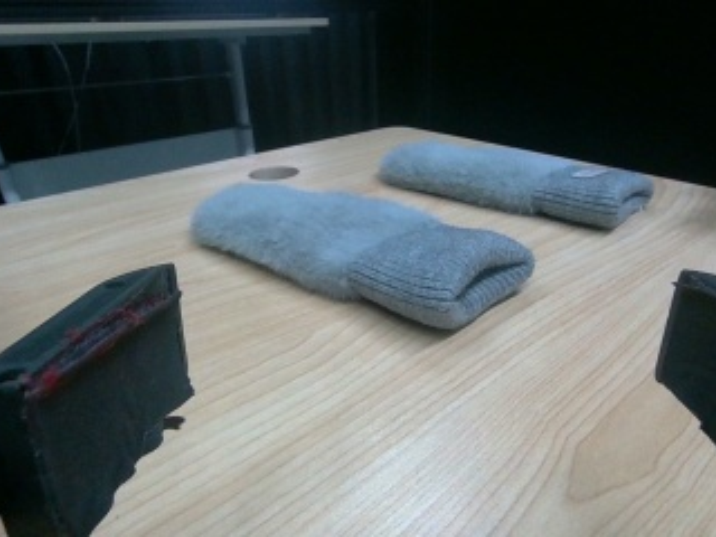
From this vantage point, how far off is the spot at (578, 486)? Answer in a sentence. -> The spot at (578, 486) has a depth from the camera of 0.152 m.
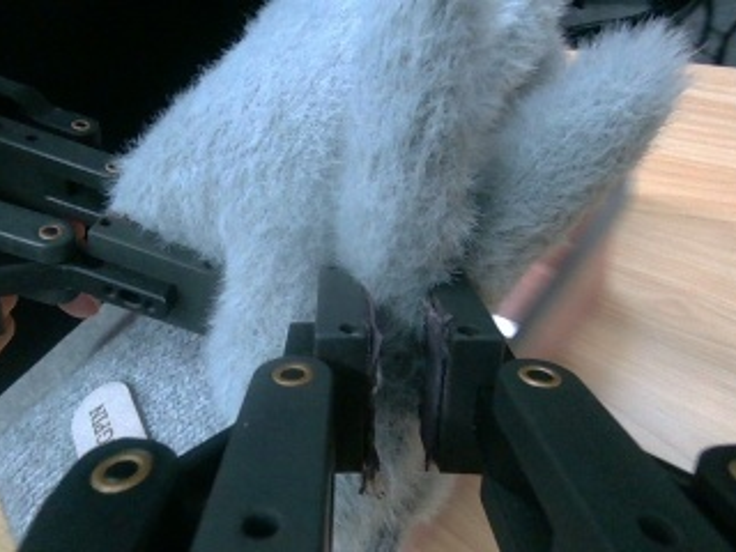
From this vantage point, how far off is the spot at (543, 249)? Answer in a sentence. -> The spot at (543, 249) has a depth from the camera of 0.097 m.
